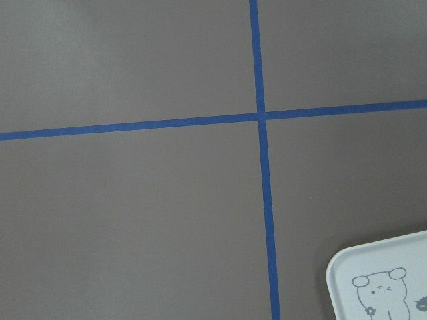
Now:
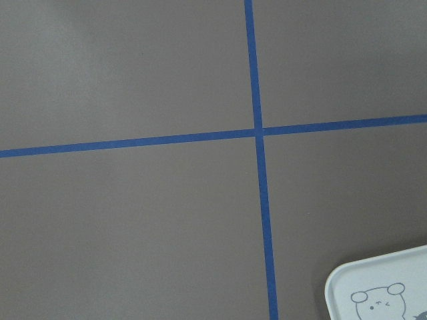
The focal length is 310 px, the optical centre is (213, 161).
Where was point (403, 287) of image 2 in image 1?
[404, 271]
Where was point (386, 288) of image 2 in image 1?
[388, 272]
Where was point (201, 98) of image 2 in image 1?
[204, 81]
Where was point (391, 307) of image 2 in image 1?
[392, 292]
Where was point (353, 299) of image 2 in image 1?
[355, 283]
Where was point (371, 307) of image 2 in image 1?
[373, 292]
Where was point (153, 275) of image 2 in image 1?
[154, 259]
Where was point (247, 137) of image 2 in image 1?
[250, 121]
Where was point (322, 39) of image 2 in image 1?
[326, 22]
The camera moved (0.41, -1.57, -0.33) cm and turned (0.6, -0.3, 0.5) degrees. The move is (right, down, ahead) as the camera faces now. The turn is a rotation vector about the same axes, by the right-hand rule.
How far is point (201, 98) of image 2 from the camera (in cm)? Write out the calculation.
Match in image 1: (204, 81)
Lens distortion: small
Corrected for the turn = (204, 81) rotated by (-0.6, 0.3, -0.5) degrees = (205, 85)
Parallax in y = 85 - 98 = -13 px
Pixels from centre = 85 - 161 = -76 px
Depth = (focal length * move down - pixels from centre * move ahead) / parallax = (310 * (-1.57) - (-76) * (-0.33)) / (-13) = (-486.7 - 25.08) / (-13) = -511.78 / (-13) = 39.4 cm
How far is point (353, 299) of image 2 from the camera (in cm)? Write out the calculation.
Match in image 1: (355, 283)
Lens distortion: small
Corrected for the turn = (355, 283) rotated by (-0.6, 0.3, -0.5) degrees = (359, 286)
Parallax in y = 286 - 299 = -13 px
Pixels from centre = 286 - 161 = 125 px
Depth = (focal length * move down - pixels from centre * move ahead) / parallax = (310 * (-1.57) - 125 * (-0.33)) / (-13) = (-486.7 - (-41.25)) / (-13) = -445.45 / (-13) = 34.3 cm
